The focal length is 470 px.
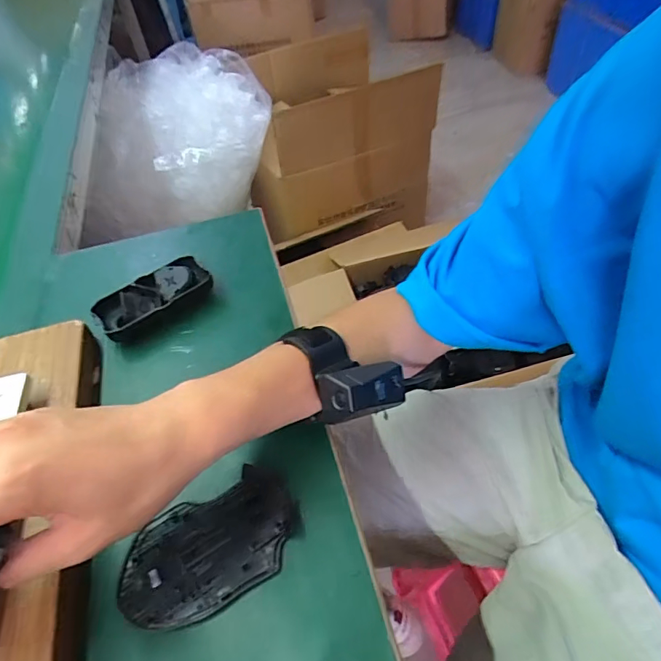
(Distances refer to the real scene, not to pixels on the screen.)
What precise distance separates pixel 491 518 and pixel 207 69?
137.7 centimetres

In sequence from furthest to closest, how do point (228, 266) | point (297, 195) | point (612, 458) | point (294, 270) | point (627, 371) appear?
1. point (297, 195)
2. point (294, 270)
3. point (228, 266)
4. point (612, 458)
5. point (627, 371)

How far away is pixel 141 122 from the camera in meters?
1.131

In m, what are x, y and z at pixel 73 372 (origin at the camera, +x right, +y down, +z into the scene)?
(-0.214, 0.035, 0.391)

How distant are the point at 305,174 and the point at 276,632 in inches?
47.84

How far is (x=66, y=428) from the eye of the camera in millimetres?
236

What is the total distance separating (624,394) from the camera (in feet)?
1.145

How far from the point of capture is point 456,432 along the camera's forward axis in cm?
49.0

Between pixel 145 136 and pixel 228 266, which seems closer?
pixel 228 266

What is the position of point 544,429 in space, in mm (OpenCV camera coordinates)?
(220, 102, 482)

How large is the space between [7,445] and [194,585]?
0.147 m

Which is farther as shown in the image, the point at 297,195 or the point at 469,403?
the point at 297,195

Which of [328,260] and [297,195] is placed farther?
[297,195]

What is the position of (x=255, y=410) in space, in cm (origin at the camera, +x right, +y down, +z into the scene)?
(-4.6, 4.9, 28.7)

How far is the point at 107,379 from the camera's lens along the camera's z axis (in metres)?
0.402

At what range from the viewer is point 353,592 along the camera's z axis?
293mm

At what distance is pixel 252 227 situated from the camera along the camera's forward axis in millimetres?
554

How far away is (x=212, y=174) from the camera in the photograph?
3.937 ft

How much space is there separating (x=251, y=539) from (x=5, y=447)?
0.160m

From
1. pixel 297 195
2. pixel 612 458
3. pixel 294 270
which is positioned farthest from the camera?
pixel 297 195

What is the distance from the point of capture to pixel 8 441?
0.717ft

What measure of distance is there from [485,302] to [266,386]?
0.186m

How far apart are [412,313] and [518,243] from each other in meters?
0.100
